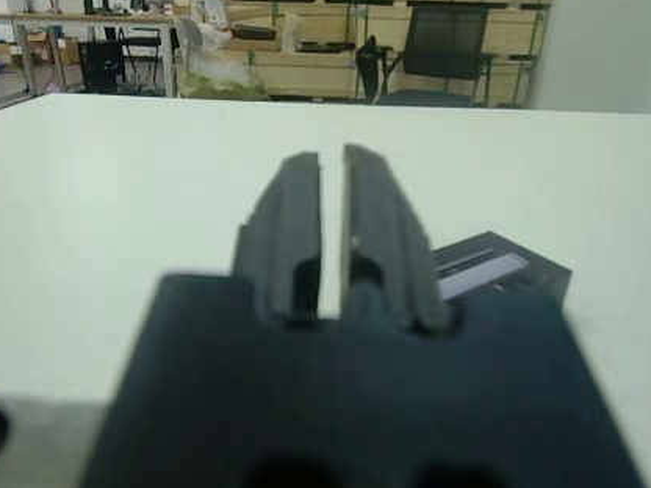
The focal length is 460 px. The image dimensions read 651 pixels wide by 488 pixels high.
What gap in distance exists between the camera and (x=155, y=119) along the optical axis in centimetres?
63.0

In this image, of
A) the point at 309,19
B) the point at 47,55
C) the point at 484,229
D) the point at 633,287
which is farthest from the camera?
the point at 47,55

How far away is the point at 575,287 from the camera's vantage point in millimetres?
273

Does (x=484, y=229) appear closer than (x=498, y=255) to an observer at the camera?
No

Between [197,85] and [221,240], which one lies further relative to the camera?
[197,85]

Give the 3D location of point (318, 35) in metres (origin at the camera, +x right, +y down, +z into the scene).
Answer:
(-0.045, -1.331, 2.828)

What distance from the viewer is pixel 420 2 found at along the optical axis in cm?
247.4

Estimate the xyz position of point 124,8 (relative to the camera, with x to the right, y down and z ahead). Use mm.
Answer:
(-1456, -1702, 3197)

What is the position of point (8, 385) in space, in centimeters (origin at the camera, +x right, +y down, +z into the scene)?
(-13.1, 5.8, 19.8)

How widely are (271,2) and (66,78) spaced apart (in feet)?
6.434

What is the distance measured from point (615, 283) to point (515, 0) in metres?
2.706

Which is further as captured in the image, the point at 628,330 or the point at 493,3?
the point at 493,3

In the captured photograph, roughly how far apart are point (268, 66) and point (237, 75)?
0.396m

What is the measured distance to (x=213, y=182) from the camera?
42.0cm

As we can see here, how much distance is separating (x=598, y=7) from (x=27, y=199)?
265.9 centimetres

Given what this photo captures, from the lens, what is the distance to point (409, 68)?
2385mm

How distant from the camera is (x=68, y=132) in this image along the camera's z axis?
55.9 cm

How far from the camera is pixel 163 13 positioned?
3.089 metres

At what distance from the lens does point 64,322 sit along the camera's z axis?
0.770 feet

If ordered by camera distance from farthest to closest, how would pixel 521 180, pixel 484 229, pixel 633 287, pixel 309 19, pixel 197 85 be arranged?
pixel 309 19 → pixel 197 85 → pixel 521 180 → pixel 484 229 → pixel 633 287

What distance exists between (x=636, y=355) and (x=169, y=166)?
404 millimetres

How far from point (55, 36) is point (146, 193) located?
4.056 meters

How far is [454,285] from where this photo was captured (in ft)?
0.743
